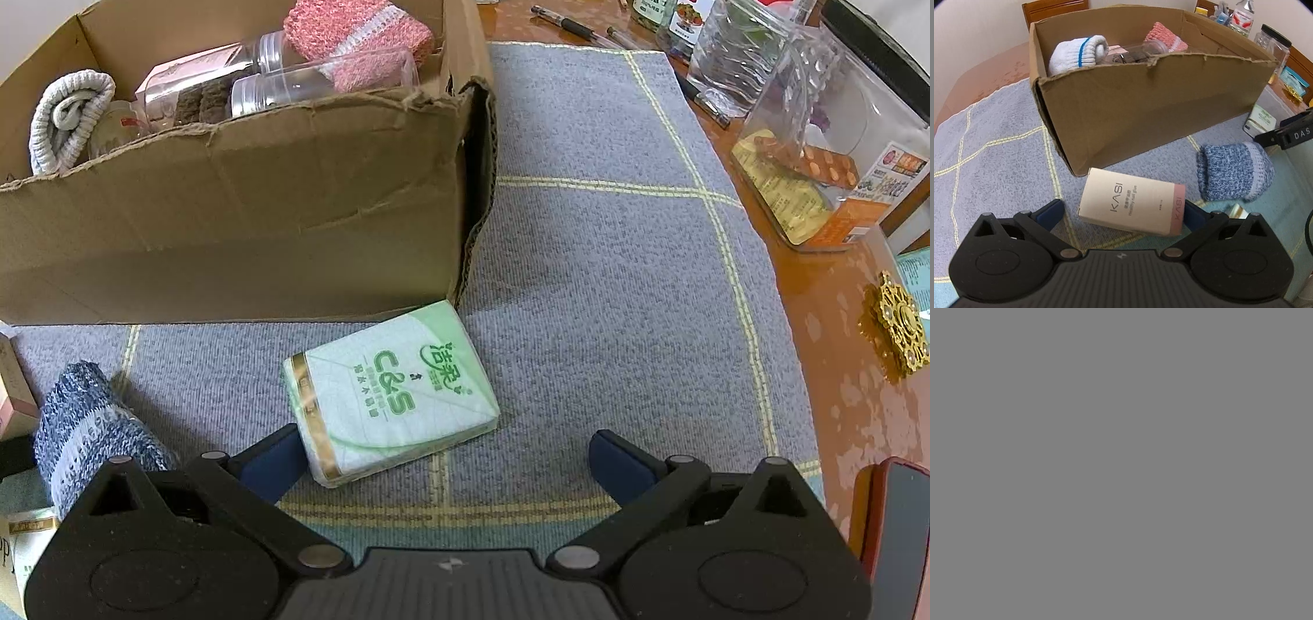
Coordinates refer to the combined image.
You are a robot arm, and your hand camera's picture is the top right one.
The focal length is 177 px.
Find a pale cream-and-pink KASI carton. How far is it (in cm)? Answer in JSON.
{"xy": [1133, 205], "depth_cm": 12.5}
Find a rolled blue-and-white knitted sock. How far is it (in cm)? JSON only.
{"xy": [1233, 171], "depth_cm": 13.3}
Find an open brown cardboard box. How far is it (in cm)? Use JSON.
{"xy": [1147, 106], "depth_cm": 11.7}
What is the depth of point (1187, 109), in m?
0.139
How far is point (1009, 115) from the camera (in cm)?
21.1
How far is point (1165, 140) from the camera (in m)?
0.177
